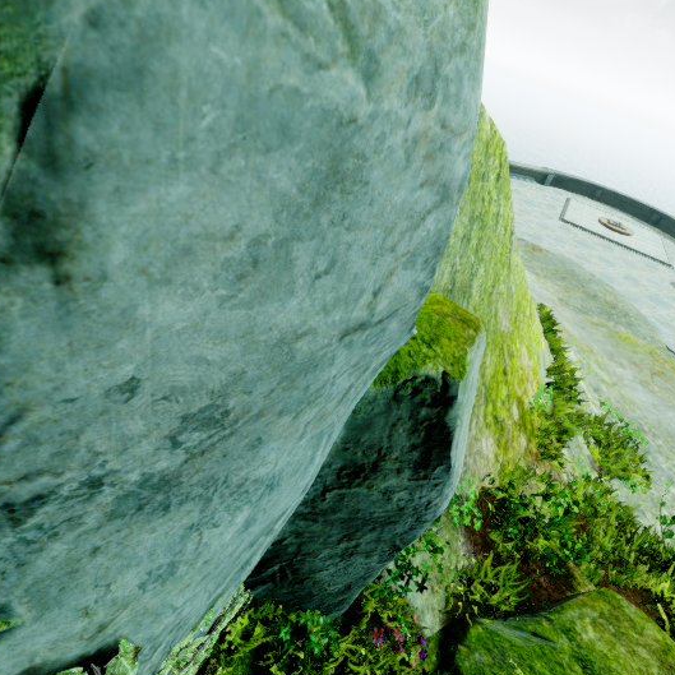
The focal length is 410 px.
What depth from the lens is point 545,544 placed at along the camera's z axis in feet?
15.7

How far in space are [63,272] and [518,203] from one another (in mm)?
24004

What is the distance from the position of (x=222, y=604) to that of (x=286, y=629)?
1.35m

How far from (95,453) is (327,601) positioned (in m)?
3.23

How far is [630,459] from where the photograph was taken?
6.85m

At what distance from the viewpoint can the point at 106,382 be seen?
0.90 m

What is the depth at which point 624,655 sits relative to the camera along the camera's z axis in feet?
12.0

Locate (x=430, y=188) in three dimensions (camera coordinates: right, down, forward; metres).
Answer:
(0.26, -0.42, 1.15)

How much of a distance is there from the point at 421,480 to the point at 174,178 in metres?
2.45

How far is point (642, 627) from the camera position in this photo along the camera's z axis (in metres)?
3.88

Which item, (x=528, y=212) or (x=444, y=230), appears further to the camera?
(x=528, y=212)

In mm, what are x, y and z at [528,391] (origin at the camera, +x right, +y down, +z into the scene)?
(2736, 765, 5706)

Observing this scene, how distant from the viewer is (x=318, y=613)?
3.55 meters

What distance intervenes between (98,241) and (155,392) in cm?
41

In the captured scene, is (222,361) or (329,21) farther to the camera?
(222,361)

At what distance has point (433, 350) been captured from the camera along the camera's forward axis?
2.34 metres

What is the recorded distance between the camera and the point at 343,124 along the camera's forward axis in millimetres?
848

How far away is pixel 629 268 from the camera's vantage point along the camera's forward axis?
17752mm

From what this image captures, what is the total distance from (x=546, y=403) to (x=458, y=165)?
5631 millimetres

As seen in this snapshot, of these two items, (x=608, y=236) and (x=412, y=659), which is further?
(x=608, y=236)

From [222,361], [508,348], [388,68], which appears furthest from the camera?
[508,348]

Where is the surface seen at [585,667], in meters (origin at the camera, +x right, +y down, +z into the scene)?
(2.25, 3.00, 3.58)

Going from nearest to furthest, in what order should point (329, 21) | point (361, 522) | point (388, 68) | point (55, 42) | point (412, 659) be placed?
point (55, 42) → point (329, 21) → point (388, 68) → point (361, 522) → point (412, 659)
